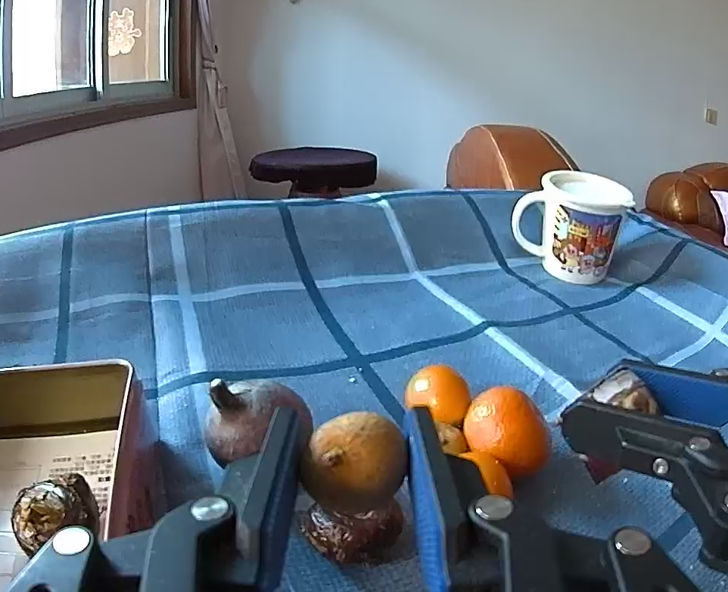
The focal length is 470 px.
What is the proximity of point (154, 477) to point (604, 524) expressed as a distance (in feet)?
0.708

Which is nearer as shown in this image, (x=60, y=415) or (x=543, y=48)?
(x=60, y=415)

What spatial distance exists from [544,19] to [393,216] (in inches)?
91.08

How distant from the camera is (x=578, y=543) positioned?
70mm

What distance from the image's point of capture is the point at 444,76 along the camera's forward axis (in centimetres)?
225.0

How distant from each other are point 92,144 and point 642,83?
2.750 metres

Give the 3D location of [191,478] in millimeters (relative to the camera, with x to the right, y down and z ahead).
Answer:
(-82, 87, 198)

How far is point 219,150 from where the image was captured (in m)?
2.258

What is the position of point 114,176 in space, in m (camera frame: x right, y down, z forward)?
(-0.976, -0.473, 1.588)

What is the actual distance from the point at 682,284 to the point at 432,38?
7.322 ft

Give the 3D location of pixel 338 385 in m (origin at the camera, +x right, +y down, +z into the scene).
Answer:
(-0.015, 0.055, 0.279)

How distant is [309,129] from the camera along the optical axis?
245.5cm

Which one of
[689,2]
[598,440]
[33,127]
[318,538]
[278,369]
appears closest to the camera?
[598,440]

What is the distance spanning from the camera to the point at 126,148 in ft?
5.368

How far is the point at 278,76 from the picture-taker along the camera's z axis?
2329 mm

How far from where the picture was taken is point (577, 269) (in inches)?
17.17

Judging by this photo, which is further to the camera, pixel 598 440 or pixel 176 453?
pixel 176 453

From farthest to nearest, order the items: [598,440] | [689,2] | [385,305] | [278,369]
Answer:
[689,2]
[385,305]
[278,369]
[598,440]

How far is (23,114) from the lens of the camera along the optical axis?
109.1cm

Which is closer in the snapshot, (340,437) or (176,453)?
(340,437)

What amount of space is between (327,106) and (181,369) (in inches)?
93.77

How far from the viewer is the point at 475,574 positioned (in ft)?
0.217

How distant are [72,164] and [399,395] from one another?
1.555 m
